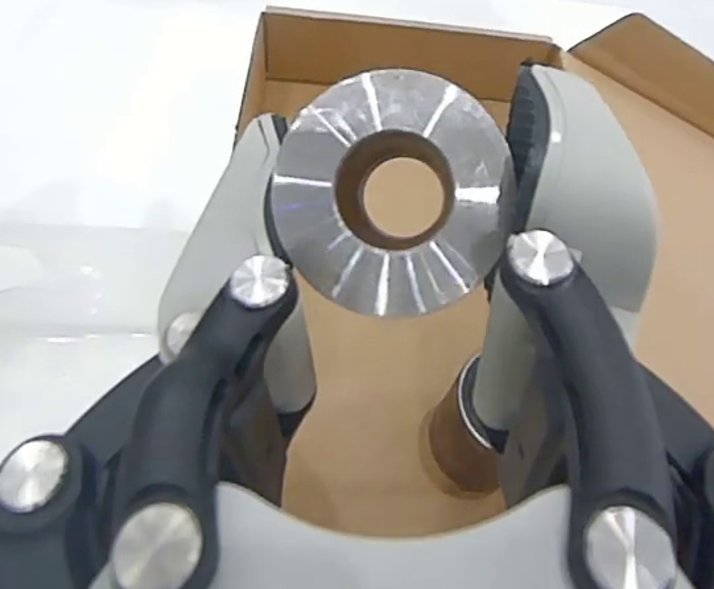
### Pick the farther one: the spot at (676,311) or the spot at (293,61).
the spot at (293,61)

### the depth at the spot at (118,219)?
41.1 cm

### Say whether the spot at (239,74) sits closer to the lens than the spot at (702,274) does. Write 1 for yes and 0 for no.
0

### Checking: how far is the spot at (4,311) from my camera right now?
36.1 cm

